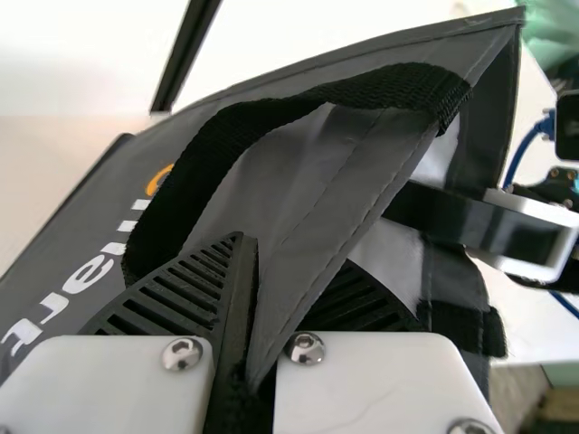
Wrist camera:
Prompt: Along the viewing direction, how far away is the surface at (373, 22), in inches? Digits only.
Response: 25.2

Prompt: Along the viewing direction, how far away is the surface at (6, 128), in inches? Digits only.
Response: 18.6

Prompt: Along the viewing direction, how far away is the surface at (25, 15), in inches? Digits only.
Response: 14.6

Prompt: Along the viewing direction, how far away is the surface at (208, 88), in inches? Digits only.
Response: 23.6

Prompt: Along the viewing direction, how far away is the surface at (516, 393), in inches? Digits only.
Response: 74.5

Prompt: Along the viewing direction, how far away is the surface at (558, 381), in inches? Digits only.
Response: 80.2

